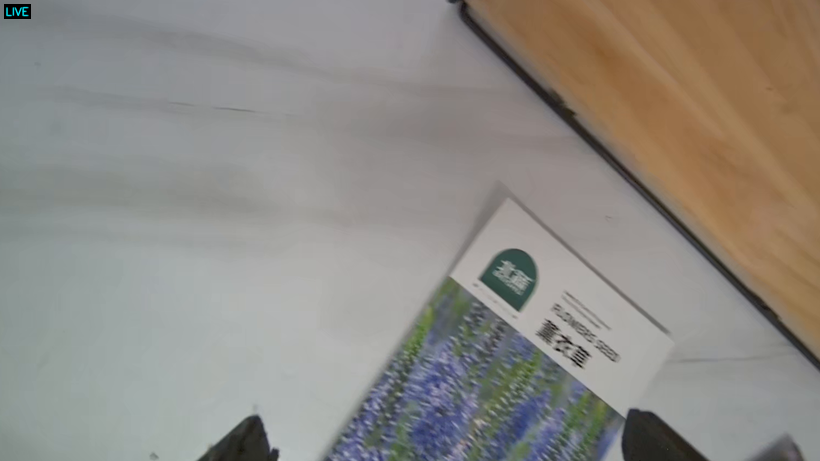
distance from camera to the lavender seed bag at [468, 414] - 6.6 inches
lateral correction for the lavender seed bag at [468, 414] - Right: 0.7 inches
